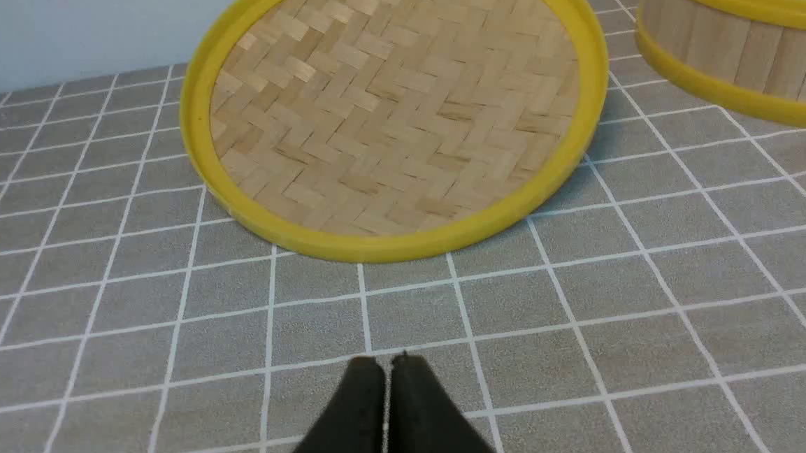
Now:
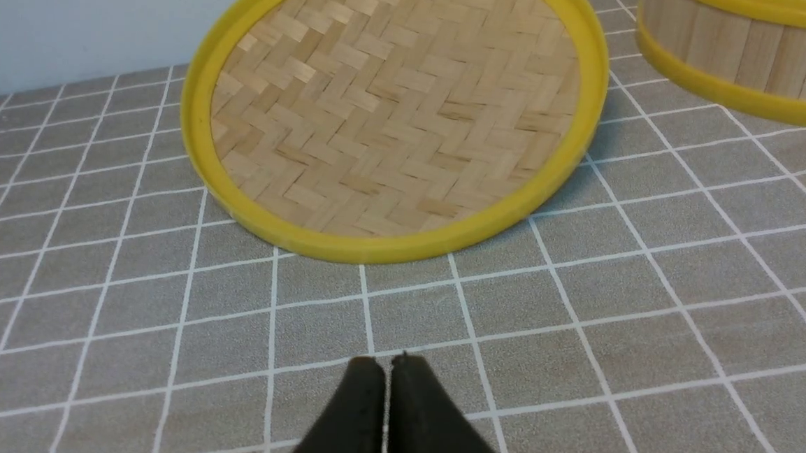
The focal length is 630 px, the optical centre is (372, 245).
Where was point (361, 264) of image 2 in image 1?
[359, 263]
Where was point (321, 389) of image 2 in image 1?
[319, 387]
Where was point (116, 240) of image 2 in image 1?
[114, 238]
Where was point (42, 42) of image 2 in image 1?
[42, 40]
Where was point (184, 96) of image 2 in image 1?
[183, 94]
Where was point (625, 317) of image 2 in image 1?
[623, 317]
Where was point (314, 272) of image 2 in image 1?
[312, 270]
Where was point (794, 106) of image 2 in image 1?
[792, 108]
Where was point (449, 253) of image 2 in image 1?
[447, 253]
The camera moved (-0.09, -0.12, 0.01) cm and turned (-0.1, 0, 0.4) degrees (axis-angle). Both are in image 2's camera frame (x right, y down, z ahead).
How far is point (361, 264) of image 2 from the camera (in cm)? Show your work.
In image 1: (359, 263)
Lens distortion: small
With the camera's turn undone = (359, 263) rotated by (0.1, 0, -0.4) degrees = (359, 262)
Parallax in x = 359 − 361 = -2 px, too small to triangulate
Depth by eye ≈ 33.7 cm
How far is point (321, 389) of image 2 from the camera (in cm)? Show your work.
In image 1: (319, 387)
Lens distortion: small
With the camera's turn undone = (319, 387) rotated by (0.1, 0, -0.4) degrees = (320, 386)
Parallax in y = 386 − 389 = -3 px, too small to triangulate
Depth by eye ≈ 28.2 cm
